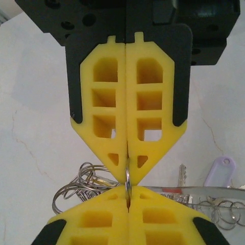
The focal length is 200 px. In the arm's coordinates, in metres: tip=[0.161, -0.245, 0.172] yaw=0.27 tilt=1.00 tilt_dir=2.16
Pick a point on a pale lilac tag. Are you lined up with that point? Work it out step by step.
Pale lilac tag: pixel (220, 171)
Going straight down, the gripper lands at: (194, 212)
Error right in the image ≈ 0.035 m
Error up in the image ≈ 0.041 m
Image right, in the arm's axes = (cos(yaw), sin(yaw)) = (cos(0.27), sin(0.27)) = (0.964, 0.267)
Image up, in the arm's axes = (-sin(yaw), cos(yaw)) = (-0.267, 0.964)
Move = error right * image right + error up * image up = 0.035 * (0.964, 0.267) + 0.041 * (-0.267, 0.964) = (0.023, 0.049) m
New position = tip + move = (0.161, -0.245) + (0.023, 0.049) = (0.184, -0.196) m
Length of the move = sqrt(0.023^2 + 0.049^2) = 0.054 m
Lined up (within 0.02 m)? 0.054 >= 0.02, so no
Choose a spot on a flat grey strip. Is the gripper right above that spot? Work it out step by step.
Flat grey strip: pixel (218, 193)
Going straight down, the gripper lands at: (194, 212)
Error right in the image ≈ 0.028 m
Error up in the image ≈ 0.017 m
Image right, in the arm's axes = (cos(yaw), sin(yaw)) = (cos(0.27), sin(0.27)) = (0.964, 0.267)
Image up, in the arm's axes = (-sin(yaw), cos(yaw)) = (-0.267, 0.964)
Move = error right * image right + error up * image up = 0.028 * (0.964, 0.267) + 0.017 * (-0.267, 0.964) = (0.022, 0.024) m
New position = tip + move = (0.161, -0.245) + (0.022, 0.024) = (0.183, -0.221) m
Length of the move = sqrt(0.022^2 + 0.024^2) = 0.033 m
Lined up (within 0.02 m)? 0.033 >= 0.02, so no
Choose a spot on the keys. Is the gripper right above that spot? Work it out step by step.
Keys: pixel (182, 176)
Going straight down, the gripper lands at: (194, 212)
Error right in the image ≈ -0.007 m
Error up in the image ≈ 0.040 m
Image right, in the arm's axes = (cos(yaw), sin(yaw)) = (cos(0.27), sin(0.27)) = (0.964, 0.267)
Image up, in the arm's axes = (-sin(yaw), cos(yaw)) = (-0.267, 0.964)
Move = error right * image right + error up * image up = -0.007 * (0.964, 0.267) + 0.040 * (-0.267, 0.964) = (-0.017, 0.037) m
New position = tip + move = (0.161, -0.245) + (-0.017, 0.037) = (0.144, -0.208) m
Length of the move = sqrt((-0.017)^2 + 0.037^2) = 0.041 m
Lined up (within 0.02 m)? 0.041 >= 0.02, so no
